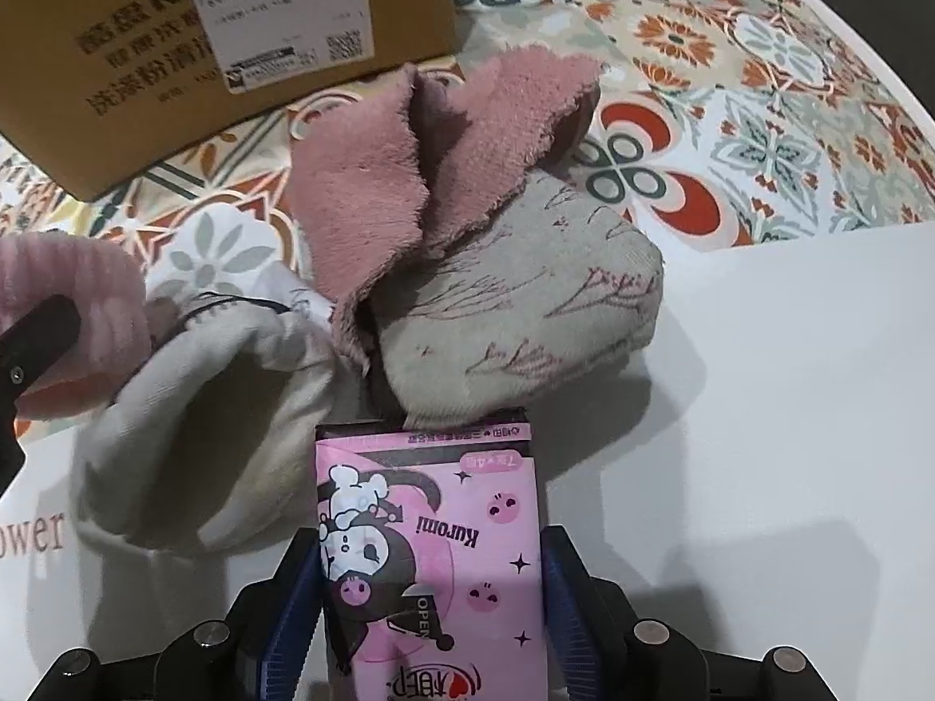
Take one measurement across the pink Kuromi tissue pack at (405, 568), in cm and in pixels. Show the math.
True span ≈ 4.8 cm
Edges: (324, 574), (539, 560)
Apparent span = √((539 − 324)² + (574 − 560)²) = 215 px
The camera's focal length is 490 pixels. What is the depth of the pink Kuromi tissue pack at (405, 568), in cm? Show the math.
Depth = focal length × true span / apparent span = 490 × 4.8 / 215 = 10.9 cm
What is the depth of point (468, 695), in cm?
9.4
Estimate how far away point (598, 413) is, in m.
0.154
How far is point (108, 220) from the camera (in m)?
0.213
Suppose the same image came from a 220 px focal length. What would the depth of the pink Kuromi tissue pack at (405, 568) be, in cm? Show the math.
Depth = focal length × true span / apparent span = 220 × 4.8 / 215 = 4.9 cm
